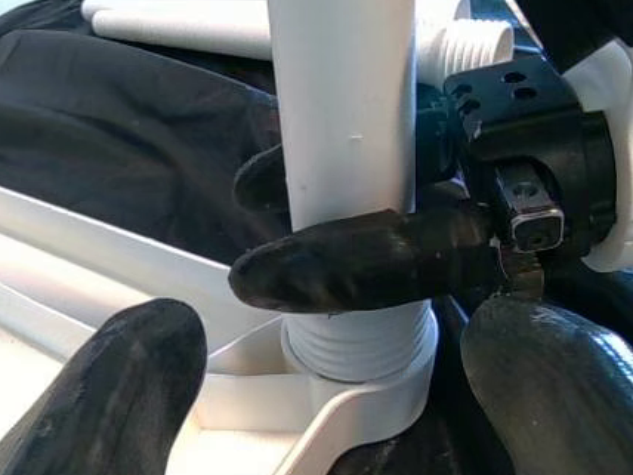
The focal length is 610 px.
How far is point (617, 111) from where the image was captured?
0.481ft

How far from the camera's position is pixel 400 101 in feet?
0.509

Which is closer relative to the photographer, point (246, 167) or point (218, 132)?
point (246, 167)

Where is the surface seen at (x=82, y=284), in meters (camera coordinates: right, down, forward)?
(-0.105, 0.021, 0.266)

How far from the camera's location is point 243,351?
205mm

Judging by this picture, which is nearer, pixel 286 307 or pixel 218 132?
pixel 286 307

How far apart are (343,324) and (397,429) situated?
50mm

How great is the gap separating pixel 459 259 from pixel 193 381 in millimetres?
84

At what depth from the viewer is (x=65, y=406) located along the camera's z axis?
0.212 feet

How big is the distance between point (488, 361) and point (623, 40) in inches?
3.05

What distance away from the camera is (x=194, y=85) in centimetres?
38.2

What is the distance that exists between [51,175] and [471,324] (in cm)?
32.0

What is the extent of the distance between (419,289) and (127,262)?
14.7 centimetres

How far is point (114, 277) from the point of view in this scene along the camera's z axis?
0.869 feet

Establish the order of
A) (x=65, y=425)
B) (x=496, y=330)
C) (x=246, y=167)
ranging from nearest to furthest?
1. (x=65, y=425)
2. (x=496, y=330)
3. (x=246, y=167)

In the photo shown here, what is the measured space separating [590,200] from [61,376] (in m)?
0.134

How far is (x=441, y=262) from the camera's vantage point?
0.154m

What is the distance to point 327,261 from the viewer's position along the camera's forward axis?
6.11 inches

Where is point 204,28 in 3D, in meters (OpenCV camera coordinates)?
(-0.087, -0.163, 0.473)

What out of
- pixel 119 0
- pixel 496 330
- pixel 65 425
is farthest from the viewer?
pixel 119 0

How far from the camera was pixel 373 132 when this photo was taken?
0.156m

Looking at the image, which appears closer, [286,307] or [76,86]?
[286,307]

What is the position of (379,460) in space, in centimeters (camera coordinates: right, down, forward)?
(2.1, 7.5, 20.1)
